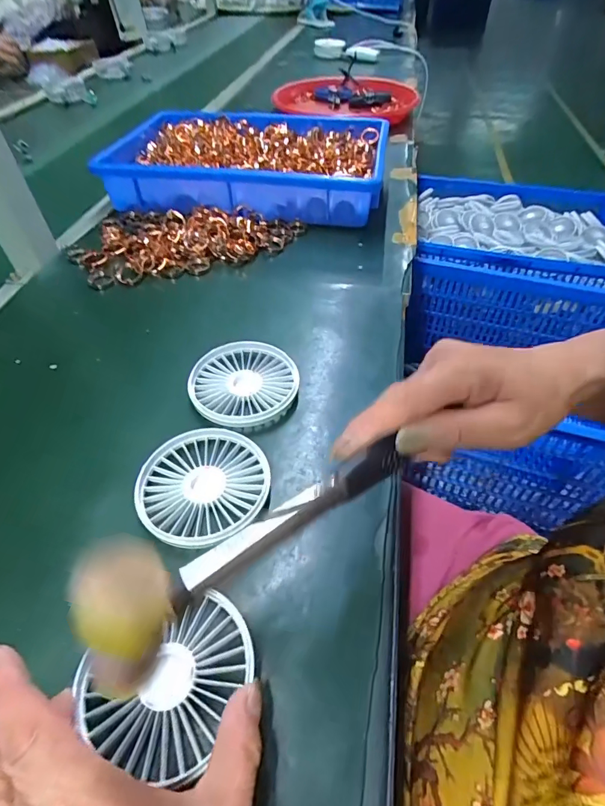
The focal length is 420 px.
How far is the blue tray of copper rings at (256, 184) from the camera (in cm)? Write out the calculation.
Endpoints: (94, 156), (384, 177)
True size ~ 40.3 cm
Apparent size = sqrt((384 - 94)**2 + (177 - 156)**2) = 291 px
Distance from the camera = focal length * true size / apparent size = 420 * 40.3 / 291 = 58.2 cm
